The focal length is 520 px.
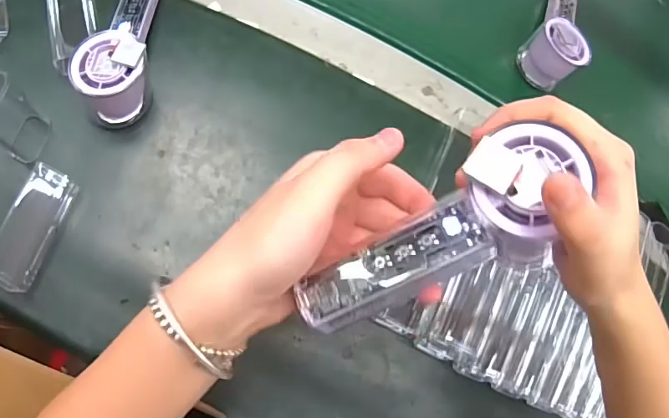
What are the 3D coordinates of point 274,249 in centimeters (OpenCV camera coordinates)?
(-2.6, 1.7, 22.0)

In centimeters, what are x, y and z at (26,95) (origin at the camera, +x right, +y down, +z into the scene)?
(-25.7, -10.2, 36.9)

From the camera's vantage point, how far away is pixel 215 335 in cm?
23.6

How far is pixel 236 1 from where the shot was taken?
0.43 m

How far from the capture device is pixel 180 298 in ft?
0.75

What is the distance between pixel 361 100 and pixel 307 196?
23.7cm

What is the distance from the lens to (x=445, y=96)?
455 millimetres

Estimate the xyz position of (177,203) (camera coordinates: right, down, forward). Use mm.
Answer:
(-120, -5, 383)

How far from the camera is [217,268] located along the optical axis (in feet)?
0.75

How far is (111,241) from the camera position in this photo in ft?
1.20

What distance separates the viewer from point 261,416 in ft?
1.20

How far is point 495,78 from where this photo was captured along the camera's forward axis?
47.9 cm

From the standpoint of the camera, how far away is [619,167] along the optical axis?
205mm

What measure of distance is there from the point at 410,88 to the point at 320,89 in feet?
0.27
